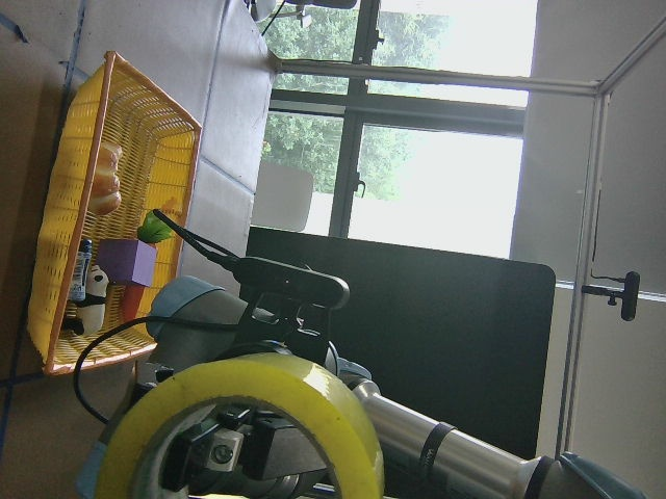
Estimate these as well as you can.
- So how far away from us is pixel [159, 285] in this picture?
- 0.830 m
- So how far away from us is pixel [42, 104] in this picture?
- 0.581 m
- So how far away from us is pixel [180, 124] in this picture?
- 0.821 m
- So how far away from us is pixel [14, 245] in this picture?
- 0.566 m
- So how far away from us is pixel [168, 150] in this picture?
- 0.842 m
